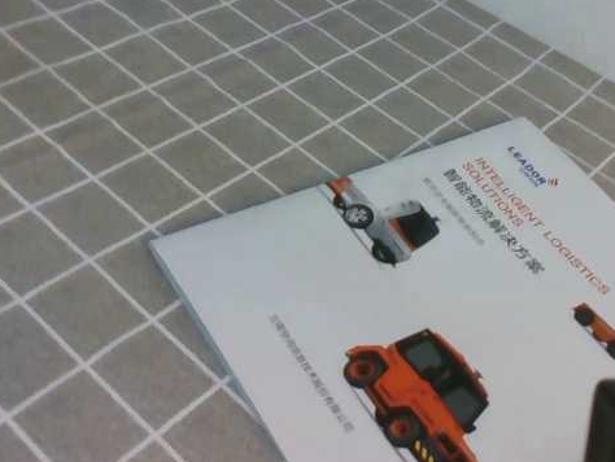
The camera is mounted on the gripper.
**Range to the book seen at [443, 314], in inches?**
16.5

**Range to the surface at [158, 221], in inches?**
16.8

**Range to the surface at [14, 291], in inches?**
14.8

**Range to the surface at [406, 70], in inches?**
23.1

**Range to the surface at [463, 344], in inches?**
16.1

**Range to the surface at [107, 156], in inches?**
17.8

